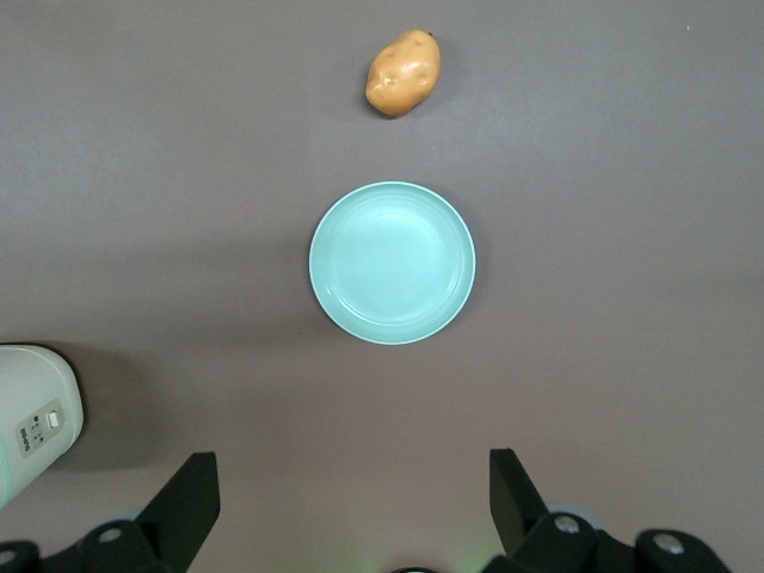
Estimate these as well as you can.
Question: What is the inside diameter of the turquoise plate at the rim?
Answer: approximately 7.2 inches

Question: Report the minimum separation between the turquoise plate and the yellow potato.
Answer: approximately 2.9 inches

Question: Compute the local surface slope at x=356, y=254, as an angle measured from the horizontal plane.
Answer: approximately 2 deg

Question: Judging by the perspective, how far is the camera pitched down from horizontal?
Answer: approximately 77 deg

